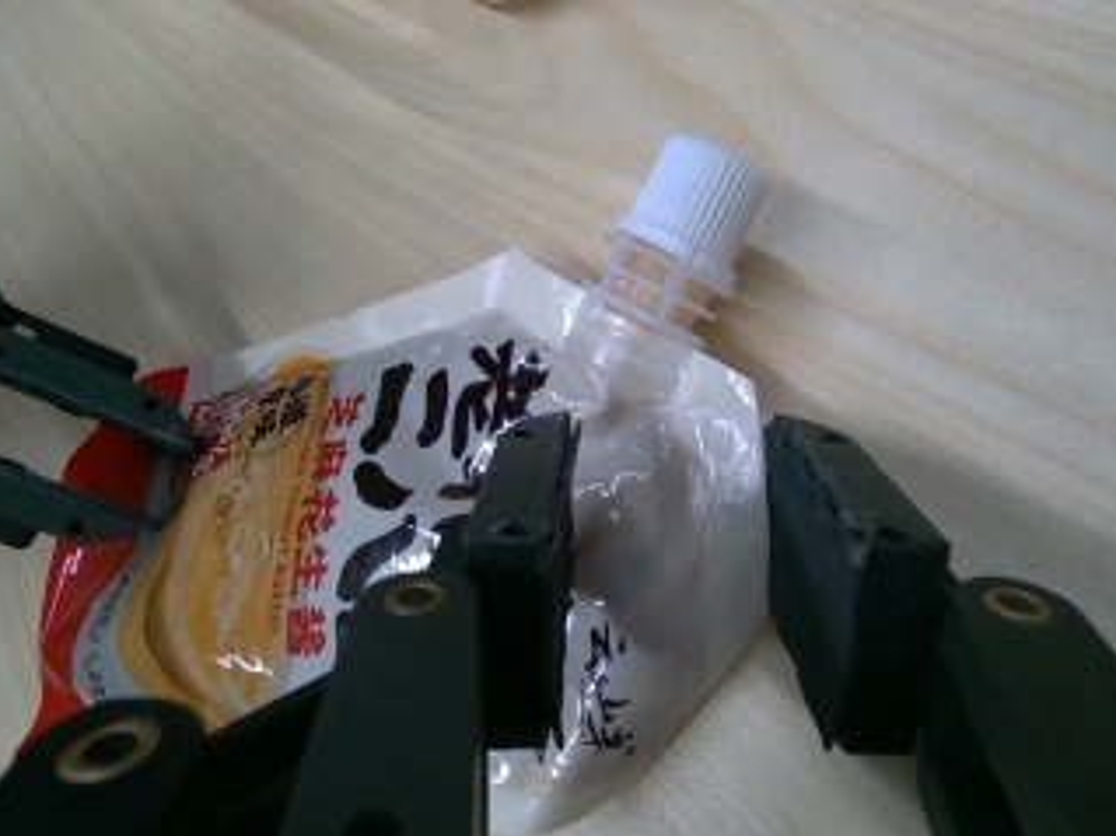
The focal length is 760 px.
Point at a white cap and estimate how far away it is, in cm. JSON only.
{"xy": [690, 218], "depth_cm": 10.9}
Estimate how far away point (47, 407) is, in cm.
21.6
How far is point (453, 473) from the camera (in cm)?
12.4
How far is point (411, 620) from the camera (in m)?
0.065
